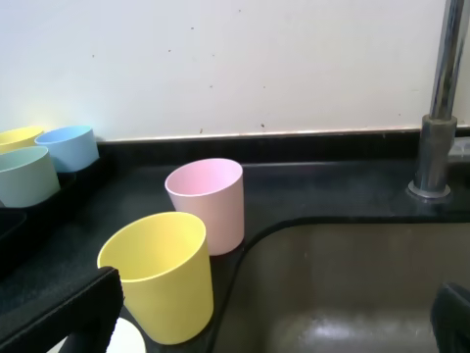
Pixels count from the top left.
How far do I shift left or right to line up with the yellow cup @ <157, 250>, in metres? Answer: It comes to 0.103 m left.
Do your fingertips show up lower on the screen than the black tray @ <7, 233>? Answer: Yep.
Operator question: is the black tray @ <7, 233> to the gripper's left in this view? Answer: yep
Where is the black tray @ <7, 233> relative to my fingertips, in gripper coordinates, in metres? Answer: It's 0.289 m left, 0.133 m down and 0.194 m forward in the gripper's frame.
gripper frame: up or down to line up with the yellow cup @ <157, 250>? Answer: You'd move down.
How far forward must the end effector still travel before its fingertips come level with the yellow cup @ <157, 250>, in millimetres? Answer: I'd say 138 mm.
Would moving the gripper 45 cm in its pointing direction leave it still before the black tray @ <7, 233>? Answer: nope
